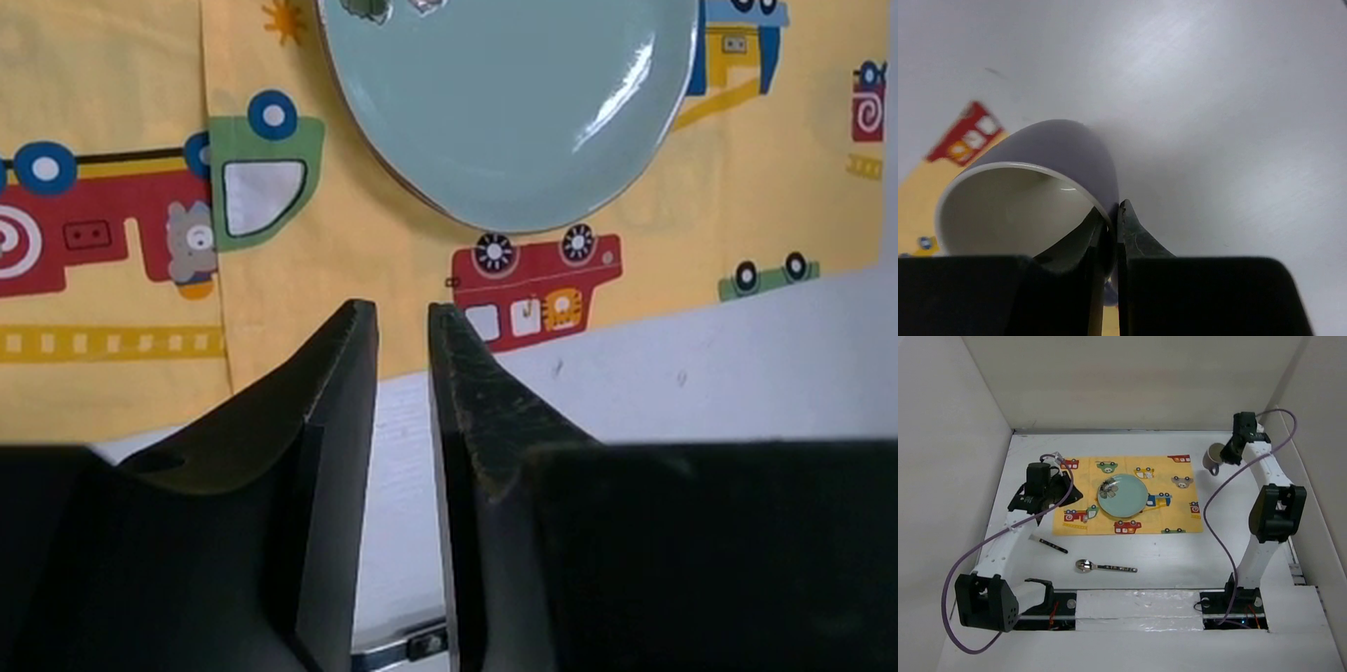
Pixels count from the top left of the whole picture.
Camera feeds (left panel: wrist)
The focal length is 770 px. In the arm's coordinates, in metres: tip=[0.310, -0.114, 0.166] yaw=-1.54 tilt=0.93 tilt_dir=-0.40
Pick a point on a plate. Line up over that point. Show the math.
Plate: pixel (521, 6)
Spot straight below the gripper: (207, 251)
Gap right in the image ≈ 0.136 m
Gap up in the image ≈ 0.101 m
Image right, in the arm's axes = (cos(yaw), sin(yaw)) = (cos(-1.54), sin(-1.54)) = (0.031, -1.000)
Image up, in the arm's axes = (-sin(yaw), cos(yaw)) = (1.000, 0.031)
Move = gap right × image right + gap up × image up = 0.136 × (0.031, -1.000) + 0.101 × (1.000, 0.031) = (0.105, -0.133) m
Target = tip + move = (0.310, -0.114) + (0.105, -0.133) = (0.415, -0.247) m
Distance to move = √(0.105² + (-0.133)²) = 0.169 m
Already lined up (within 0.02 m)? 0.169 ≥ 0.02, so no
